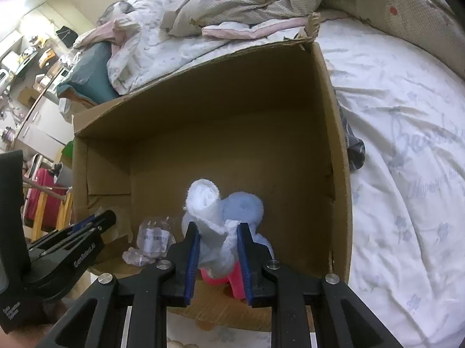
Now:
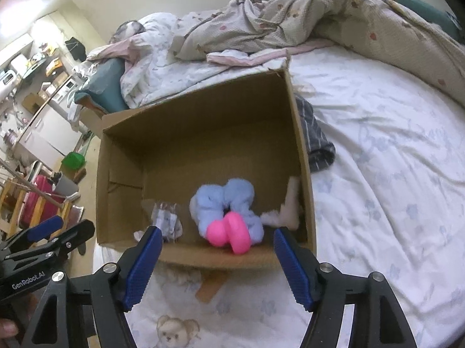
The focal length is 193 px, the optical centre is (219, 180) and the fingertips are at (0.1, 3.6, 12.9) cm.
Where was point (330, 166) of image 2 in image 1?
[358, 170]
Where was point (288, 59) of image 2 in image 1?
[312, 28]
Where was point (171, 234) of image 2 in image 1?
[163, 254]
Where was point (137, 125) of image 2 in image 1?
[122, 117]
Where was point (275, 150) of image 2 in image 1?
[293, 147]
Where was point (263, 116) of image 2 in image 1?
[276, 102]
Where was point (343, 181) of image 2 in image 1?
[373, 190]
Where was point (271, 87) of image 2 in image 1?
[288, 62]
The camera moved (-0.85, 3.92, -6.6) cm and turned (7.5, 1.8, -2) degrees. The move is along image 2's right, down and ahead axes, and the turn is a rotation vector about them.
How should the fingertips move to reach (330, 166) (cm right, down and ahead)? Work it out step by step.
Match in image 1: (358, 170)
Lens distortion: significant, but it mostly cancels in the depth
Without the rotation = (358, 170) rotated by (-7.5, -1.8, 2) degrees = (349, 200)
Parallax in y = 200 - 166 = 34 px
Pixels from centre = 200 - 180 = 20 px
Depth = (focal length * move down - pixels from centre * move ahead) / parallax = (193 * 3.92 - 20 * (-6.6)) / 34 = (756.56 - (-132)) / 34 = 888.56 / 34 = 26.1 cm
Right of the camera ≈ 17.0 cm
Down from the camera ≈ -2.2 cm
From the fingertips = (right, down, depth) - fingertips = (17.0, -2.2, 26.1) - (0.1, 3.6, 12.9) = (16.9, -5.8, 13.2) cm
Would closing now pinch that exact spot? no
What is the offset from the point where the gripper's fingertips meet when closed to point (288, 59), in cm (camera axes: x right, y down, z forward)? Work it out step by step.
Match in image 1: (312, 28)
Lens distortion: too large to triangulate
Depth by eye ≈ 16.7 cm
Right of the camera ≈ 7.3 cm
Down from the camera ≈ -12.9 cm
From the fingertips = (right, down, depth) - fingertips = (7.3, -12.9, 16.7) - (0.1, 3.6, 12.9) = (7.2, -16.5, 3.8) cm
Would closing now pinch that exact spot? no
